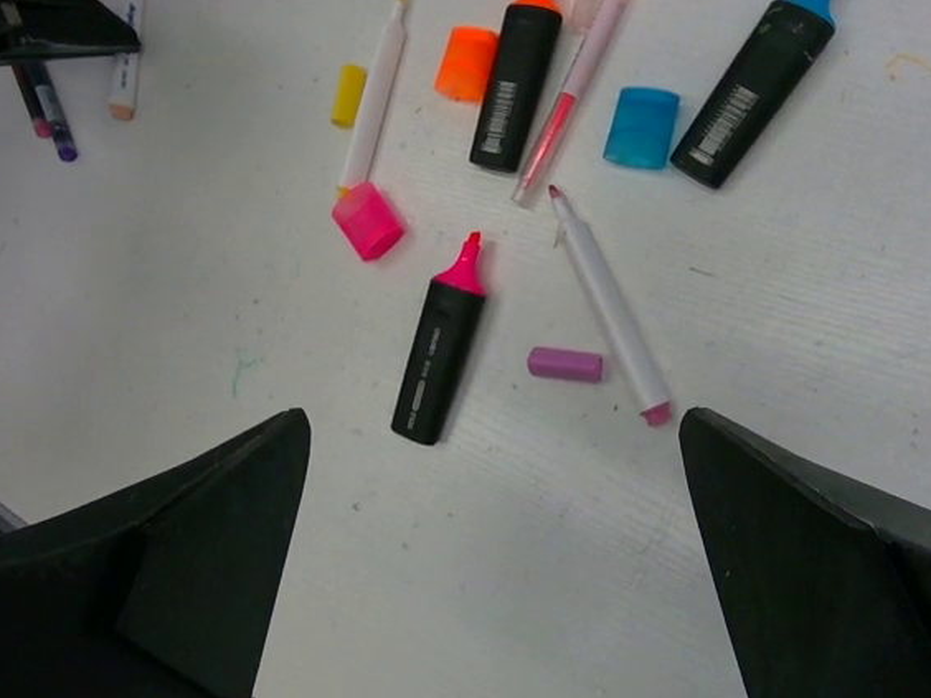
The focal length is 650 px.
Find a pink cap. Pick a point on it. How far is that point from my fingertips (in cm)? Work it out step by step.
Where the fingertips would meet: pixel (493, 392), depth ≈ 14.9 cm
Pink cap: pixel (372, 225), depth ≈ 31.1 cm
Forward = object depth - fingertip depth = 31.1 - 14.9 = 16.2 cm
Right of the fingertips ≈ -6.0 cm
Down from the fingertips ≈ -6.0 cm
Distance = √(forward² + right² + down²) = √(16.2² + (-6.0)² + (-6.0)²) = 18.3 cm
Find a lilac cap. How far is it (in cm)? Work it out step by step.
Position in the image: (547, 362)
Edge pixels: (527, 360), (602, 368)
Size in the image = √((602 - 527)² + (368 - 360)²) = 75 px
Actual size ≈ 3.2 cm
Distance from the camera = focal length × actual size / size in the image = 650 × 3.2 / 75 = 27.7 cm
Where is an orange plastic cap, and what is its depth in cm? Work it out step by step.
Position in the image: (463, 76)
Edge pixels: (457, 100), (475, 26)
Size in the image = √((475 - 457)² + (100 - 26)²) = 76 px
Actual size ≈ 3.4 cm
Distance from the camera = focal length × actual size / size in the image = 650 × 3.4 / 76 = 29.1 cm
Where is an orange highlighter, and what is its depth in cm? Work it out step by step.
Position in the image: (532, 22)
Edge pixels: (495, 54), (546, 68)
Size in the image = √((546 - 495)² + (68 - 54)²) = 53 px
Actual size ≈ 2.4 cm
Distance from the camera = focal length × actual size / size in the image = 650 × 2.4 / 53 = 29.4 cm
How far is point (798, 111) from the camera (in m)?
0.257
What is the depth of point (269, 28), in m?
0.364
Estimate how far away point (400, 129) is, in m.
0.326
